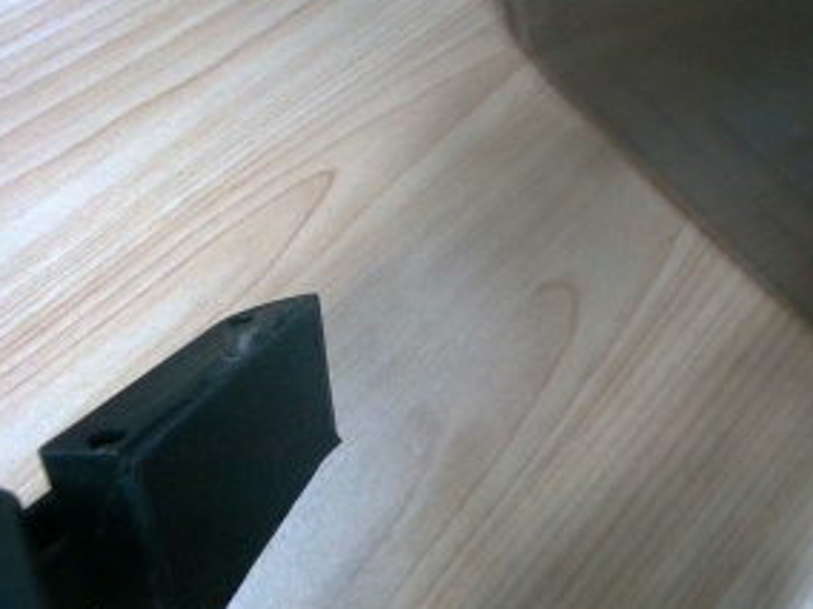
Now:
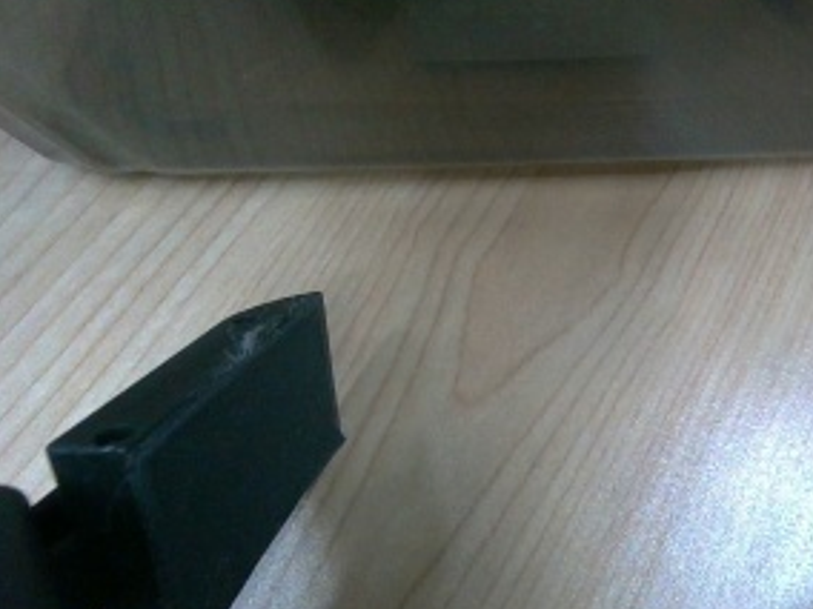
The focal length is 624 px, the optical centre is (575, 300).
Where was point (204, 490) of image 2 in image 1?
on the gripper
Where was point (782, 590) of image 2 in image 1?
out of view
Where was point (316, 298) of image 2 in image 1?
on the gripper
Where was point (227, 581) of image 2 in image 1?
on the gripper
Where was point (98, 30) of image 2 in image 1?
out of view
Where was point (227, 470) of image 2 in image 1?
on the gripper
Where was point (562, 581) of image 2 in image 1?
out of view
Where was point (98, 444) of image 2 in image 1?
on the gripper
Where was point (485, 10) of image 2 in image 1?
out of view
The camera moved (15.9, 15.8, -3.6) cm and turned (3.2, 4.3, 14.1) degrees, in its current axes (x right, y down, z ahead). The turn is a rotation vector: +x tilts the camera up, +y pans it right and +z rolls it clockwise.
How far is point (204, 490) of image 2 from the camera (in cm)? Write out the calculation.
Same point in image 1: it moves with the camera, so can't triangulate
Depth ~ 6.1 cm
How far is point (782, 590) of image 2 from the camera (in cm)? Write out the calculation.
Same point in image 1: out of view, so can't triangulate
Depth ~ 8.8 cm
